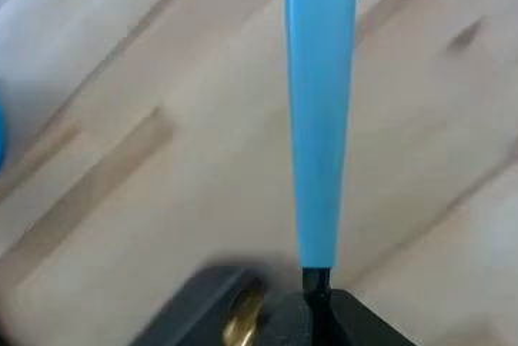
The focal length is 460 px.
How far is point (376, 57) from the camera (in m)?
0.267
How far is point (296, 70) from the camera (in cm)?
9.6
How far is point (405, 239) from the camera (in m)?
0.272
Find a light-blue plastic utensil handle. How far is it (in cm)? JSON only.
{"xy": [320, 112], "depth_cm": 9.6}
